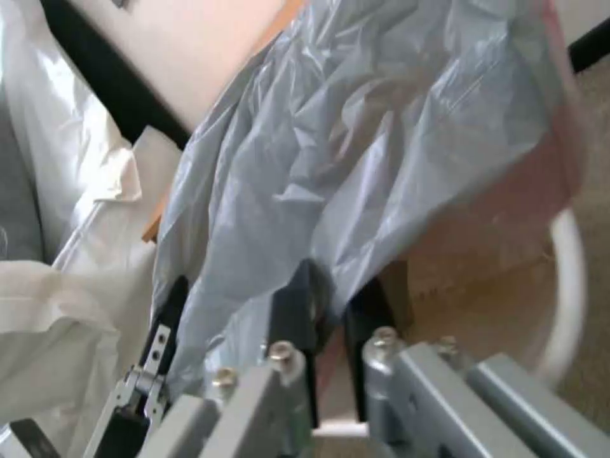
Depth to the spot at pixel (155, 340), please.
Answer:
233 mm
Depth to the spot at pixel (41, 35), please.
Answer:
631 mm
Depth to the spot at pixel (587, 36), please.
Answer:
543 mm
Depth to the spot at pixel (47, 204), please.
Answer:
631 mm
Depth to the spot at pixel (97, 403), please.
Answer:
445 mm
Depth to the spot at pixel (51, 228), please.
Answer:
640 mm
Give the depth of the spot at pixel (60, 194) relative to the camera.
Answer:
629 mm
